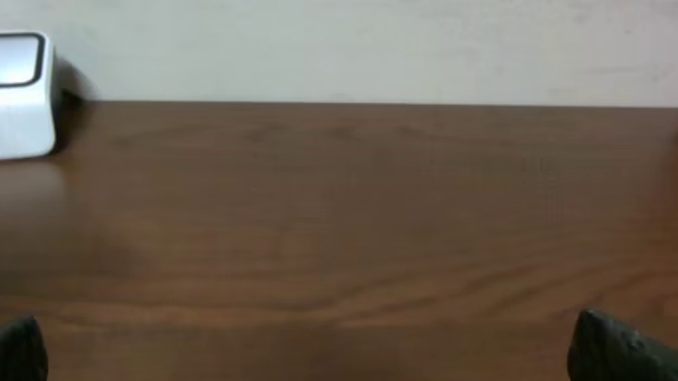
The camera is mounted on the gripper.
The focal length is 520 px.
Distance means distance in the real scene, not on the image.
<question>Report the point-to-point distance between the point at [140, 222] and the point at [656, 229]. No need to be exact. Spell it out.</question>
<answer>forty-one centimetres</answer>
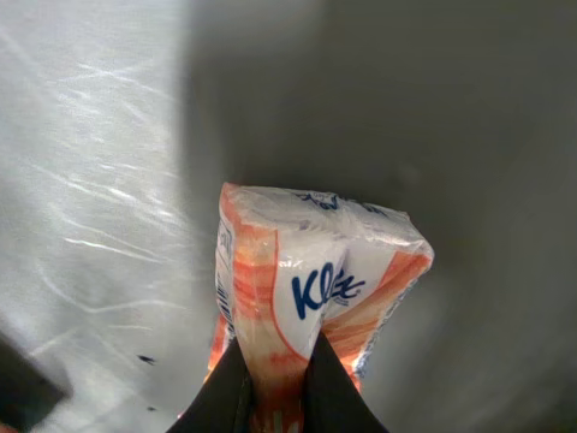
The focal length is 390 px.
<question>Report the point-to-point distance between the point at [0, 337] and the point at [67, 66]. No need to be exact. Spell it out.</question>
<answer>eight centimetres</answer>
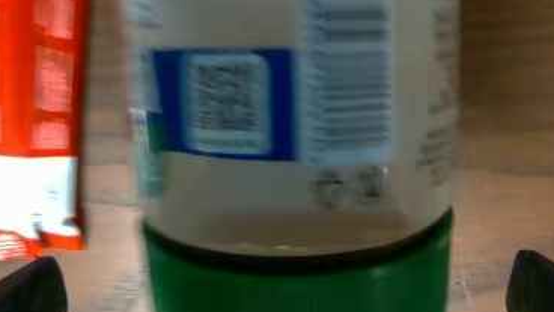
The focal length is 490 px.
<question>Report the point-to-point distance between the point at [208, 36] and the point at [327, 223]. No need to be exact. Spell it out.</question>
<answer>three centimetres</answer>
